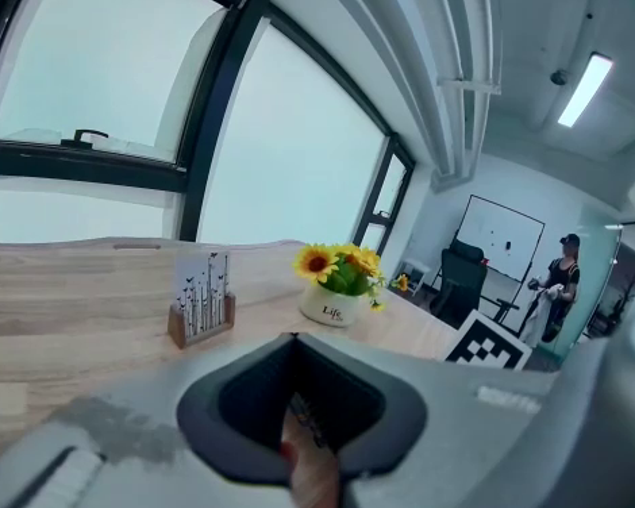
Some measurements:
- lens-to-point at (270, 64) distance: 27 in.
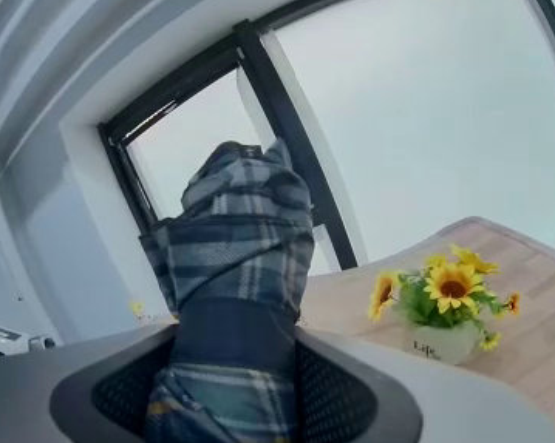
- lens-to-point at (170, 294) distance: 4 in.
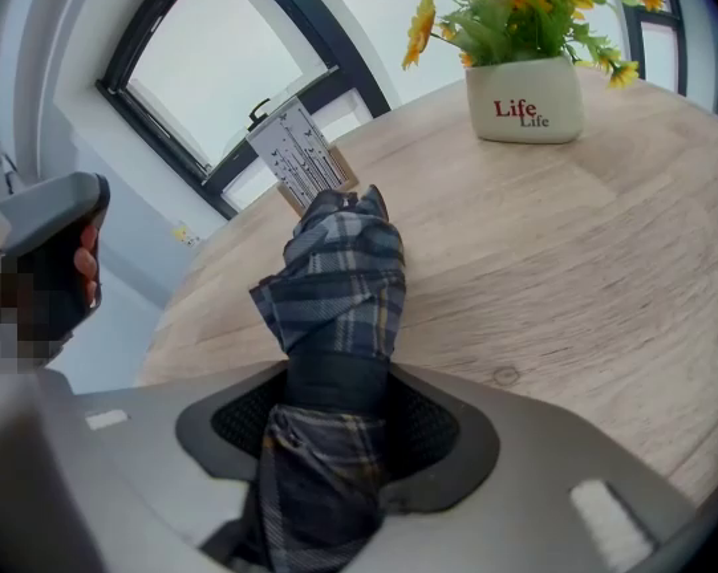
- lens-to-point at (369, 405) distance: 3 in.
